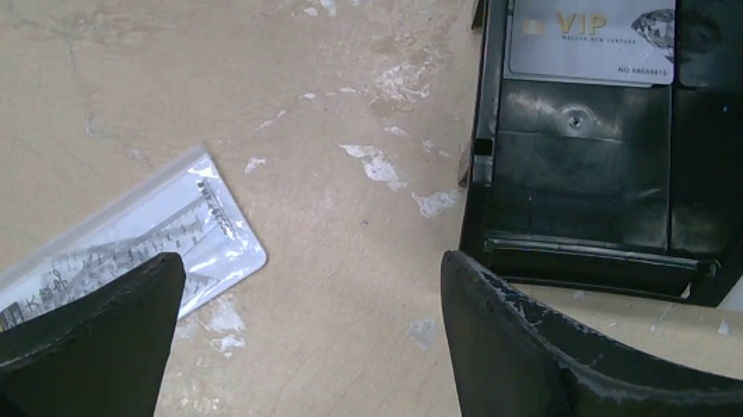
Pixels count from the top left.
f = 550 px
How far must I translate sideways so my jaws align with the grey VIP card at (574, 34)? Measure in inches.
5.4 inches right, roughly.
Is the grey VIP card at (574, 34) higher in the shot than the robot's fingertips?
Yes.
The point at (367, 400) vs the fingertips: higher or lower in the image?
In the image, the point at (367, 400) appears lower than the fingertips.
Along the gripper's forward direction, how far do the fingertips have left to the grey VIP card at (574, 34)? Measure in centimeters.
17.5 centimeters forward.
